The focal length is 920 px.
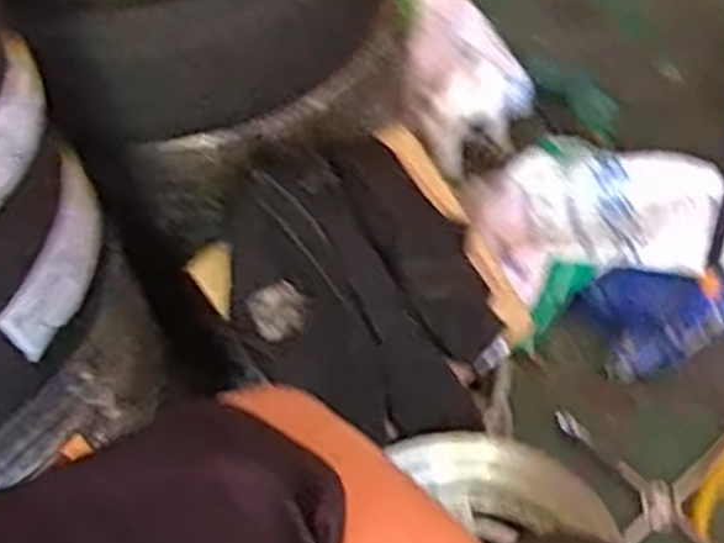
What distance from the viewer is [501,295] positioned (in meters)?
1.48

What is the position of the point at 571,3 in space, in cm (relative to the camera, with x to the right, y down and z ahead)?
(61.9, -79.6, 268.1)

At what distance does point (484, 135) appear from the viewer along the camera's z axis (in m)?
2.16

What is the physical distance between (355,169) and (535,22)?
156.5cm

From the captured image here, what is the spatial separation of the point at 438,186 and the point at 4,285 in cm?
62.6

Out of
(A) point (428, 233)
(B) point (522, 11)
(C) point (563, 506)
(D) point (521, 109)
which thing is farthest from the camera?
(B) point (522, 11)

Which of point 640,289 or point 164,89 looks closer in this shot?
point 164,89

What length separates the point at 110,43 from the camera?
4.525 ft

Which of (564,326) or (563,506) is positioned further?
(564,326)

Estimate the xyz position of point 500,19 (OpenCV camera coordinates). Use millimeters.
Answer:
(420, -770, 2787)

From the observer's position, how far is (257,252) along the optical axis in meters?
1.43

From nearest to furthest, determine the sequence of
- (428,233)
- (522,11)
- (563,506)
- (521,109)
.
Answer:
(563,506) → (428,233) → (521,109) → (522,11)

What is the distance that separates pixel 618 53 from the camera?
260.8 cm

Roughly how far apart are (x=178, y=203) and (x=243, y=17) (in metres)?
0.32

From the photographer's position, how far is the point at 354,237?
1397 millimetres

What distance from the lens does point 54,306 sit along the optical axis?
1250 millimetres

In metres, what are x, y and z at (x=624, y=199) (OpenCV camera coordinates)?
(0.554, -0.153, 1.901)

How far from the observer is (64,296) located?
4.141 feet

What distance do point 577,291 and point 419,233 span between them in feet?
1.72

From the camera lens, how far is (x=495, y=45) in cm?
226.0

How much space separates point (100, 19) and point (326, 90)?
0.41 m

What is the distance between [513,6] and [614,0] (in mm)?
311

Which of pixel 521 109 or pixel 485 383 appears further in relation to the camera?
pixel 521 109
